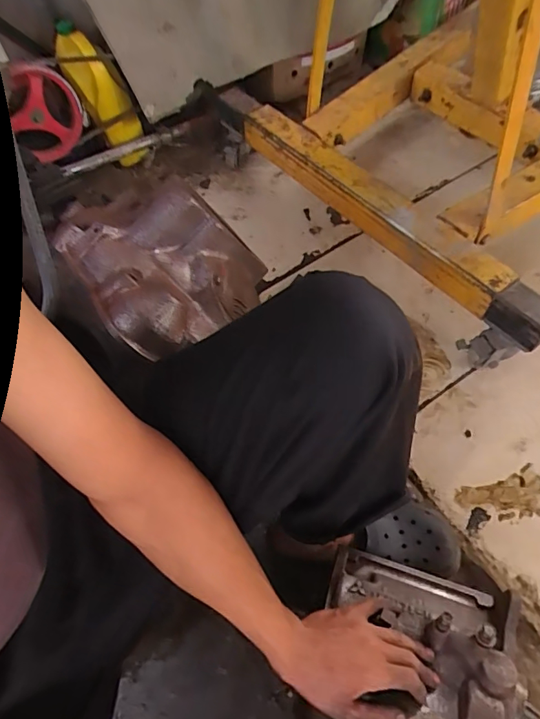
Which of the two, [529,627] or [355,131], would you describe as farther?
[355,131]

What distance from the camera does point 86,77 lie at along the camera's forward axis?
1.07 meters

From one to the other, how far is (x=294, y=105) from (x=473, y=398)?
1020 mm

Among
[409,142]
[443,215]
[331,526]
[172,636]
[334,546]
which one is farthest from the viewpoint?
[409,142]

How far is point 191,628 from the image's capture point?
0.70 meters

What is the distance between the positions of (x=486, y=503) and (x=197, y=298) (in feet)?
1.86

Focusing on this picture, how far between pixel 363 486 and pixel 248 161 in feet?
3.22

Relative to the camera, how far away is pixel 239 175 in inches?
49.92

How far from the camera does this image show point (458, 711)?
1.579 ft

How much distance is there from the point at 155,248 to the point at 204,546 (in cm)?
41.7

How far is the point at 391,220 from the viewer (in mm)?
895

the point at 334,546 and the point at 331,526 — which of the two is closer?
the point at 331,526

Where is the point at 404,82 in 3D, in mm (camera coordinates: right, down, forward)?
(337, -695, 1195)

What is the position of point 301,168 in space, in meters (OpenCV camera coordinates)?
(0.069, -0.415, 1.031)

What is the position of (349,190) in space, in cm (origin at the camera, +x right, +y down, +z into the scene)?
(15.7, -33.4, 93.8)

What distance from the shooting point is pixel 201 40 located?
109.5cm

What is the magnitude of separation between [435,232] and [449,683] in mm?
702

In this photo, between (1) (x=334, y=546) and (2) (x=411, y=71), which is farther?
(2) (x=411, y=71)

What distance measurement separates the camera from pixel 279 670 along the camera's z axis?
444mm

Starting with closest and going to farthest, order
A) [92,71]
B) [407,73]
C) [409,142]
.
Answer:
[92,71]
[407,73]
[409,142]

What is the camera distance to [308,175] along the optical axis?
102.3 cm

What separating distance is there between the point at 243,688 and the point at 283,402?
0.53m

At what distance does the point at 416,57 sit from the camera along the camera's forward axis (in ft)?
4.00
